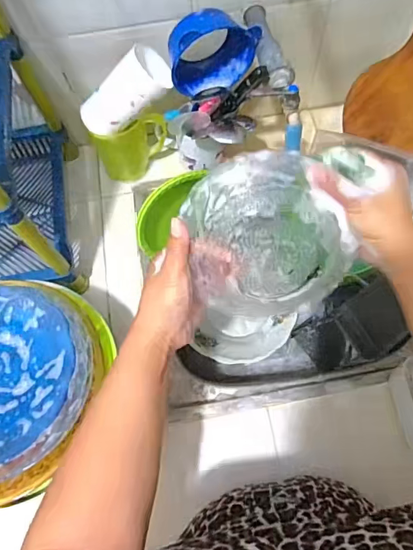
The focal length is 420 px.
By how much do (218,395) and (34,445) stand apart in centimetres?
24.8

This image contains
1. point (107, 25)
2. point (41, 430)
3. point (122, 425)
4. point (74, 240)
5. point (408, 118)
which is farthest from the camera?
point (74, 240)

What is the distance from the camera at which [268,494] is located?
471 mm

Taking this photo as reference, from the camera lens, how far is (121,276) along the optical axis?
2.216 feet

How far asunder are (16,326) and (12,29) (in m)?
0.373

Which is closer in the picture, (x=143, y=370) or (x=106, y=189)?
(x=143, y=370)

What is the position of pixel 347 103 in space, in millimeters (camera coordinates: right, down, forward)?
(243, -296, 686)

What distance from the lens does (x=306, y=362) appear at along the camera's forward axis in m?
0.689

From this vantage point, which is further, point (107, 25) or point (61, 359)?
point (107, 25)

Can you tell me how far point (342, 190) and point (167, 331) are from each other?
206 millimetres

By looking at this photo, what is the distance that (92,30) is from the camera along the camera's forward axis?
550mm

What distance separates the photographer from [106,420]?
373 millimetres

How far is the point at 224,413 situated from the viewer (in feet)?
1.917

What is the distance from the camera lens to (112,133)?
0.605 meters

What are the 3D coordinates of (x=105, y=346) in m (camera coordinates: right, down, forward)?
(-0.116, 0.080, 0.508)

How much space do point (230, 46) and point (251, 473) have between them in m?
0.573

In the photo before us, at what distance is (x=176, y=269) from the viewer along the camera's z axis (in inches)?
15.74

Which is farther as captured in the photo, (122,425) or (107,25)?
(107,25)

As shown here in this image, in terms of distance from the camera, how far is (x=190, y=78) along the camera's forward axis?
572 millimetres

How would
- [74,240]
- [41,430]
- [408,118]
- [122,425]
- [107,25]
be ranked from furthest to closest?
[74,240]
[408,118]
[107,25]
[41,430]
[122,425]

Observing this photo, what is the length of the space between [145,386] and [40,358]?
15.1 cm

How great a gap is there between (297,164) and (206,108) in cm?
25.0

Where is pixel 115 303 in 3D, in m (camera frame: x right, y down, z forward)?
(-0.135, 0.039, 0.651)
